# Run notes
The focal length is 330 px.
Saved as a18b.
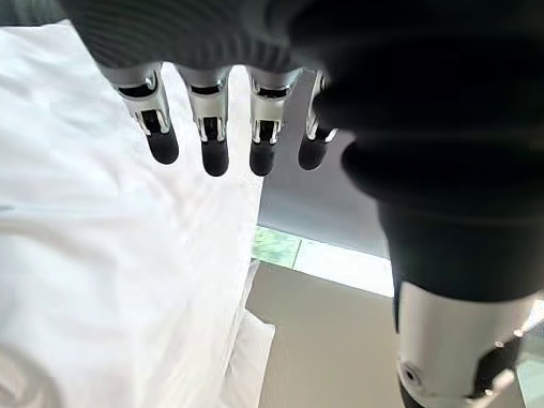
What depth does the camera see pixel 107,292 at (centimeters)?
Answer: approx. 24.8 cm
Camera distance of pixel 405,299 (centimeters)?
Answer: approx. 7.2 cm
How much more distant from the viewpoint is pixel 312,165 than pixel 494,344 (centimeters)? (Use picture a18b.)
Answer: approx. 11.2 cm
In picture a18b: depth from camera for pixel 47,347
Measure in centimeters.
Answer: approx. 20.2 cm
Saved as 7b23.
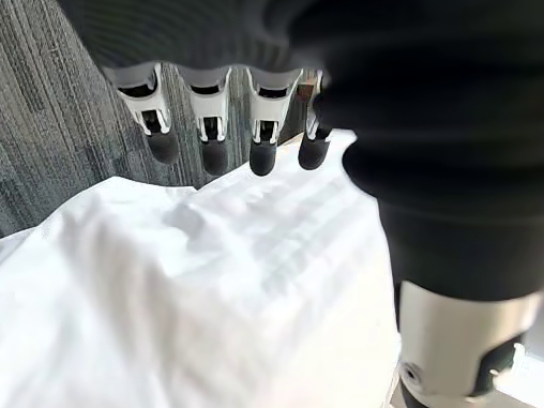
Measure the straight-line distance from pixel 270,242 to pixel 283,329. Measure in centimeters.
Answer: approx. 9.4 cm
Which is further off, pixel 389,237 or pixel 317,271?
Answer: pixel 317,271
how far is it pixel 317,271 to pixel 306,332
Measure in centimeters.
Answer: approx. 6.2 cm
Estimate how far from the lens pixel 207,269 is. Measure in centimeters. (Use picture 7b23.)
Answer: approx. 26.9 cm
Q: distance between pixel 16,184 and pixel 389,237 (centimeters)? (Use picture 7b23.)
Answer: approx. 59.6 cm
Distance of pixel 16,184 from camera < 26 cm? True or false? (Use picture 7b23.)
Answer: false
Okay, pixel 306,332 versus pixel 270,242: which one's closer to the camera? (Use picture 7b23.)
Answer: pixel 306,332
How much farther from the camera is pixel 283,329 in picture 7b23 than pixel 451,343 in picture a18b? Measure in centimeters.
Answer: 18.9 cm
